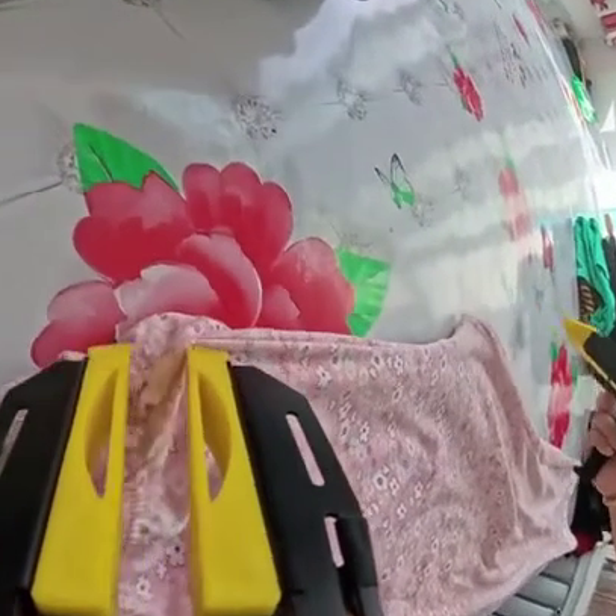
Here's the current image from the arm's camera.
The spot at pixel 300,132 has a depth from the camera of 35.3 centimeters.
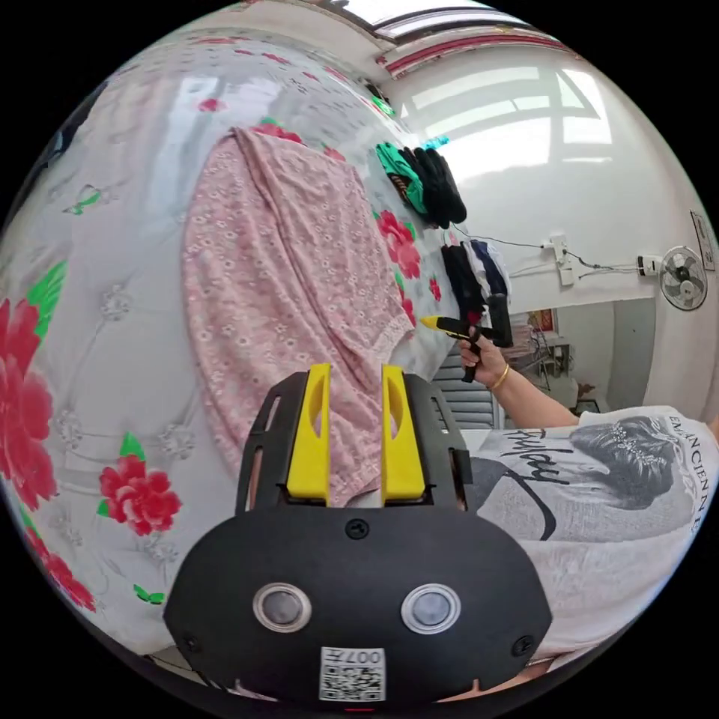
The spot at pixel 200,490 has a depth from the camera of 14.2 centimeters.
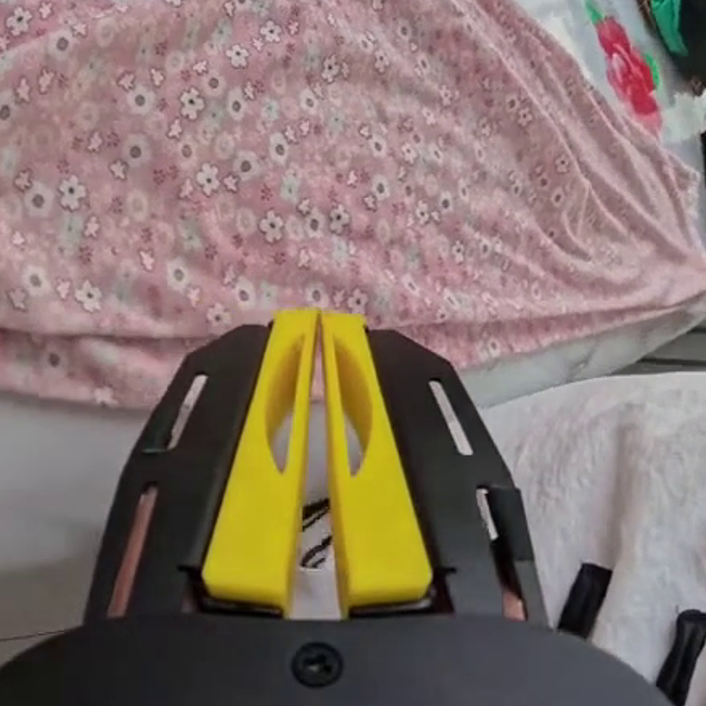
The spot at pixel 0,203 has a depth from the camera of 15.8 centimeters.
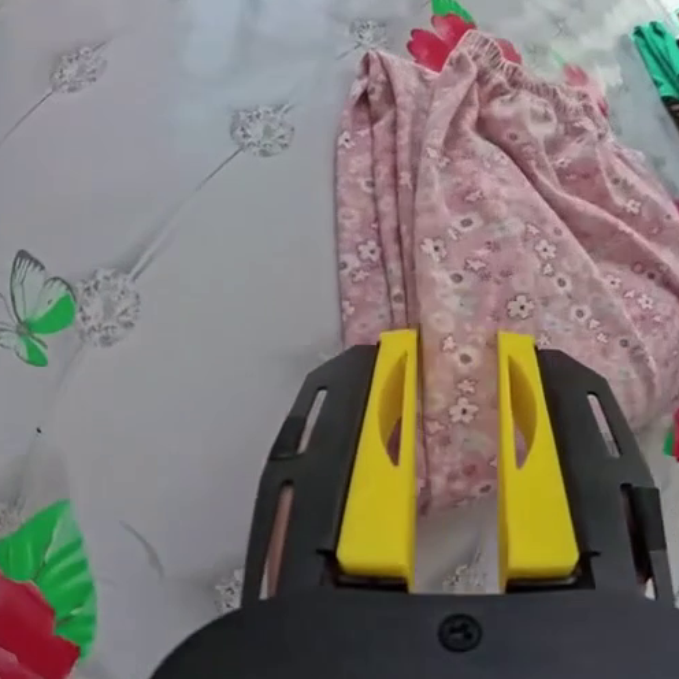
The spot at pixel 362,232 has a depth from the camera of 24.1 centimeters.
